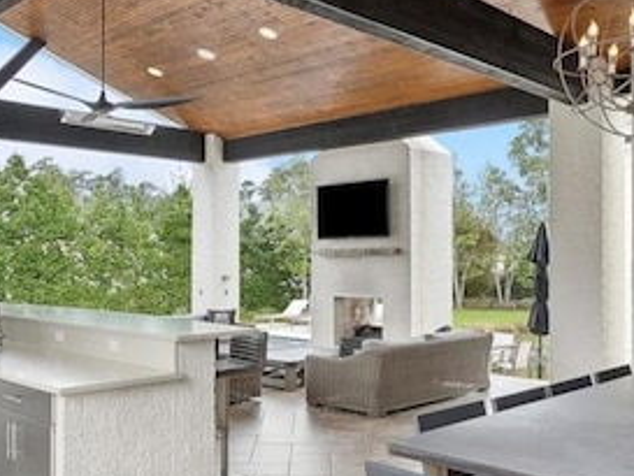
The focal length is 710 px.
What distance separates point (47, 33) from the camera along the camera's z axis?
8.47 m

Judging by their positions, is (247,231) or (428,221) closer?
(428,221)

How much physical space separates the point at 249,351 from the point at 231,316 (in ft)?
9.44

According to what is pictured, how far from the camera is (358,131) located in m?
9.31

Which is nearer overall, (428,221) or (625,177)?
(625,177)

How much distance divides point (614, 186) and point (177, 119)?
6.34m

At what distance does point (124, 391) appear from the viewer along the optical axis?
3.39 m

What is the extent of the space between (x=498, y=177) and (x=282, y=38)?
8841 mm

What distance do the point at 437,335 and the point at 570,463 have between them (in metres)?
5.00

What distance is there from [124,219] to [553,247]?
736cm

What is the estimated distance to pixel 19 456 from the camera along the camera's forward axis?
11.2 feet

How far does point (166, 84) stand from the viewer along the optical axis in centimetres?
957

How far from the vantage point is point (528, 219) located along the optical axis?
584 inches

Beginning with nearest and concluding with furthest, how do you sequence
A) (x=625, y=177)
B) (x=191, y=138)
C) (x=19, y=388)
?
1. (x=19, y=388)
2. (x=625, y=177)
3. (x=191, y=138)

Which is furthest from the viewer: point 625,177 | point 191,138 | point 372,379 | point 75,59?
point 191,138

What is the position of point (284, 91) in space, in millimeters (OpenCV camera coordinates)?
(-417, -1864, 9057)

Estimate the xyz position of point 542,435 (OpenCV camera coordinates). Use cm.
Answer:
(81, 71, 255)

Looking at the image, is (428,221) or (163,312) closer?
(428,221)

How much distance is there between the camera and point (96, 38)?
333 inches

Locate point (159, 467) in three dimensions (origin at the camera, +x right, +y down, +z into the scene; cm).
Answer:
(-79, 115, 353)

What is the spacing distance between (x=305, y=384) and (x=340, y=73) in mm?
3586

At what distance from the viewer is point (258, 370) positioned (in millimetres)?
6358

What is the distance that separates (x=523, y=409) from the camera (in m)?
2.96
